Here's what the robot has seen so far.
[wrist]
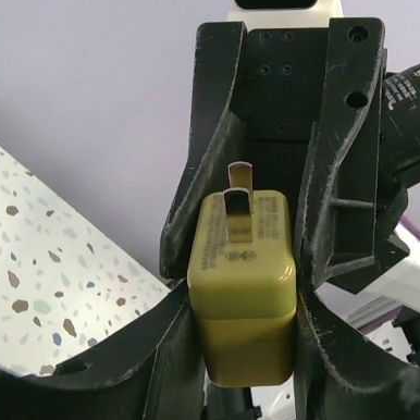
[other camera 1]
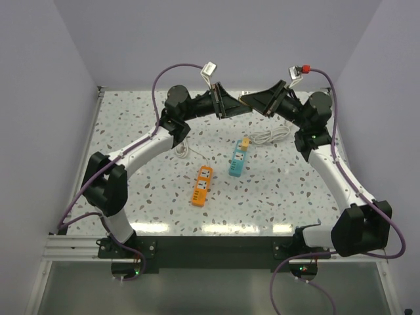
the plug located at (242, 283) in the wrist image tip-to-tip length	6.4 cm
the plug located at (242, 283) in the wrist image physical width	2.6 cm
